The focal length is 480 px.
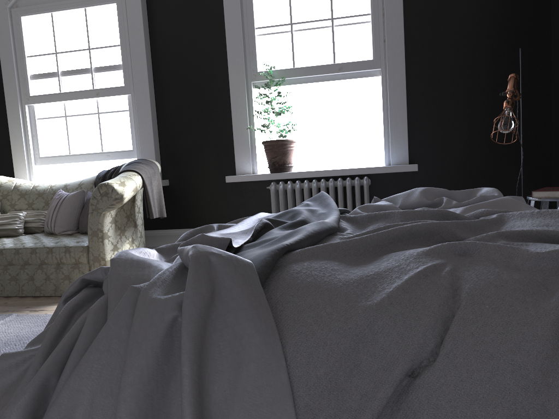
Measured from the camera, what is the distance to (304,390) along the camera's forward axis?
1.12 meters

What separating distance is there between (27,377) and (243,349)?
1.90ft

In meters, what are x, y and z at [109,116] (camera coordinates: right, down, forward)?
(-1.98, -1.20, 5.64)

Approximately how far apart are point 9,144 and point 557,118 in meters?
6.14

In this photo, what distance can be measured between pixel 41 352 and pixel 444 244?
1.15 m

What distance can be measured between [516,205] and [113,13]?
196 inches

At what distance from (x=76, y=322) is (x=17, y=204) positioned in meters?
4.54

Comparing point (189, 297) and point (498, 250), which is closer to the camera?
point (189, 297)

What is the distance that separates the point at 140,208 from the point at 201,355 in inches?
147

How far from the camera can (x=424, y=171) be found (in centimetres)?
507

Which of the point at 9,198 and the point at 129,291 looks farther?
the point at 9,198

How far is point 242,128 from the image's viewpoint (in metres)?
5.25

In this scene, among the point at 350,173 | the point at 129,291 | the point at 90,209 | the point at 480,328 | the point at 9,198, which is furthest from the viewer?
the point at 9,198

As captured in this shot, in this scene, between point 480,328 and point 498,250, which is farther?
point 498,250

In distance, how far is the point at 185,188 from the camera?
5603 mm

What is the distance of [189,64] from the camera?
5.42 metres

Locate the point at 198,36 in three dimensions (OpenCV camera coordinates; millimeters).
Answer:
(-899, -2023, 5366)

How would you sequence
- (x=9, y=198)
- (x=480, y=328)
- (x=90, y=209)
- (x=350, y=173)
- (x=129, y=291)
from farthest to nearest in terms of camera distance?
(x=9, y=198) → (x=350, y=173) → (x=90, y=209) → (x=129, y=291) → (x=480, y=328)

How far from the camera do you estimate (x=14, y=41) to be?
5698 millimetres

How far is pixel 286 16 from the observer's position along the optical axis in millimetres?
5077

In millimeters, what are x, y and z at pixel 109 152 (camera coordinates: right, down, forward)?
(-1993, -782, 5672)

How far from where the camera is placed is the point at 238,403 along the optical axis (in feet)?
3.72

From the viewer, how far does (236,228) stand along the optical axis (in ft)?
7.29
